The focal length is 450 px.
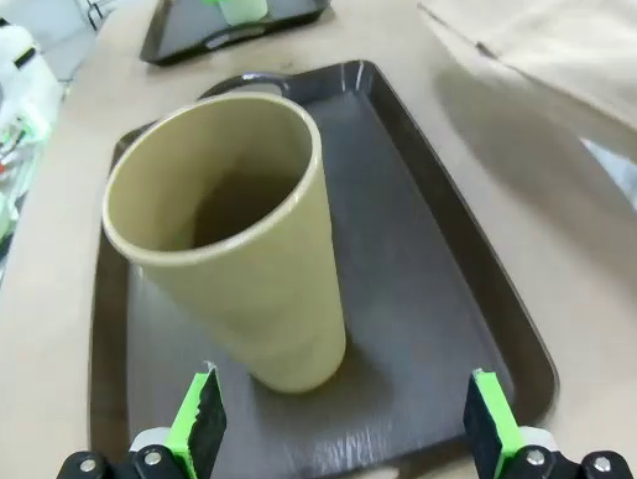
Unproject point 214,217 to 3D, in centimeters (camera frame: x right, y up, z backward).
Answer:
(-5.4, 1.2, -22.8)

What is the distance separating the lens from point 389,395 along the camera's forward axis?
25.3 cm

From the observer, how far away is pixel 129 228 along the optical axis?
0.170 m

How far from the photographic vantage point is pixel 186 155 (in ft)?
0.658

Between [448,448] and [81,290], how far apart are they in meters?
0.323

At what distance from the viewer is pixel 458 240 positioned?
0.300m

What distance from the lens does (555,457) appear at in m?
0.084

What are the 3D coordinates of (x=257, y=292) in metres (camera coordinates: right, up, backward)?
(-0.022, -0.019, -0.160)

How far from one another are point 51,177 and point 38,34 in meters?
4.125

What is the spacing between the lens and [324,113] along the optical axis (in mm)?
432

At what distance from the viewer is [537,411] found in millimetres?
211

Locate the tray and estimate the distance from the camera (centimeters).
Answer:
(419, 281), 29.6 centimeters

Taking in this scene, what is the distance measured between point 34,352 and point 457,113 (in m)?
0.443

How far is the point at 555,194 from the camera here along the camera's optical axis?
1.057 ft

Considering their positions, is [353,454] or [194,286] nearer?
[194,286]

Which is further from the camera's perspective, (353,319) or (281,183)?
(353,319)

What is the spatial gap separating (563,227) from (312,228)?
0.234 m

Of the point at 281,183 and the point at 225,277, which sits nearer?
the point at 225,277

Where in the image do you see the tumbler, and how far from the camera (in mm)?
(234, 245), 136 mm
